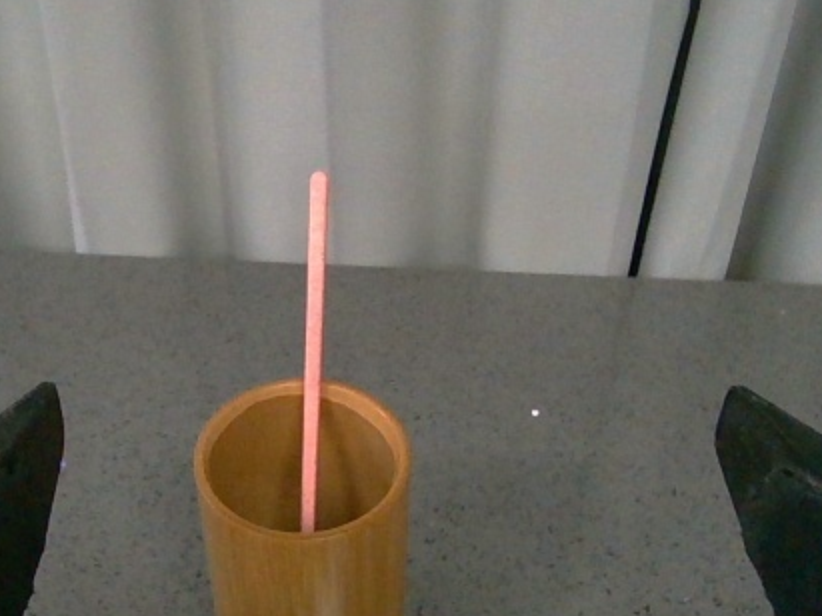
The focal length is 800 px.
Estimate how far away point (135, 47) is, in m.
0.575
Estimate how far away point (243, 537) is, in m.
0.270
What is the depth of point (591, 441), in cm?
47.7
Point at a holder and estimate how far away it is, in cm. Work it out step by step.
Position in the image: (305, 559)
Edges: (205, 538), (407, 538)
Size in the image = 407 − 205 = 202 px
Physical size ≈ 7.3 cm
Distance from the camera = focal length × physical size / size in the image = 800 × 7.3 / 202 = 28.9 cm
